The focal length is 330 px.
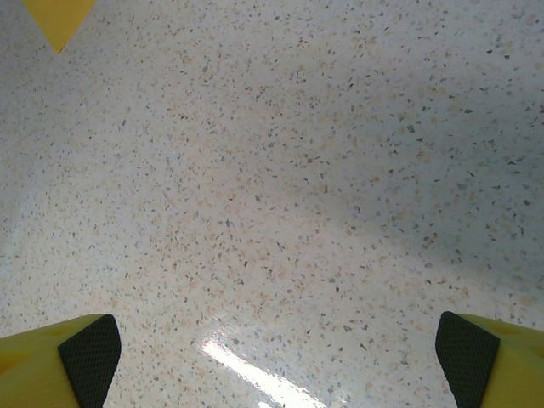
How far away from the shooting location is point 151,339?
0.235 m

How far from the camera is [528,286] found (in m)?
0.150

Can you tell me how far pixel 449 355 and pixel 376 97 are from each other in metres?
0.146

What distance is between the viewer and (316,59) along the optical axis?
20.9 centimetres

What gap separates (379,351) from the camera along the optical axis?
0.172 meters

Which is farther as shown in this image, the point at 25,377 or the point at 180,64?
the point at 180,64

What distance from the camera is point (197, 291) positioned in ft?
0.733

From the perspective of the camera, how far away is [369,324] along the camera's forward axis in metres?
0.176

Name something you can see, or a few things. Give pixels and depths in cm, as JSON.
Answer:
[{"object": "sheet", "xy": [59, 21], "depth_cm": 33.5}]

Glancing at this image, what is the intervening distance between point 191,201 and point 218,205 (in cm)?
2.3

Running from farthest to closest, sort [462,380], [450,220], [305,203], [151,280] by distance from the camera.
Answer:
[151,280] > [305,203] > [450,220] > [462,380]

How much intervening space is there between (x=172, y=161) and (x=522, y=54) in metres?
0.220

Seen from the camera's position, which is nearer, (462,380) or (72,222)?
(462,380)

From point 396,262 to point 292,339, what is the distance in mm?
74

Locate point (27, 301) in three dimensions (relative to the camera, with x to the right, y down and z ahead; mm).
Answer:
(-223, 85, 299)

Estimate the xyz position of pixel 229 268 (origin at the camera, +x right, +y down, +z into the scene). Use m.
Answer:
(-0.029, 0.039, 0.216)

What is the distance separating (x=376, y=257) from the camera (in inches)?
7.04

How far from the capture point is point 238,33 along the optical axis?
0.780ft
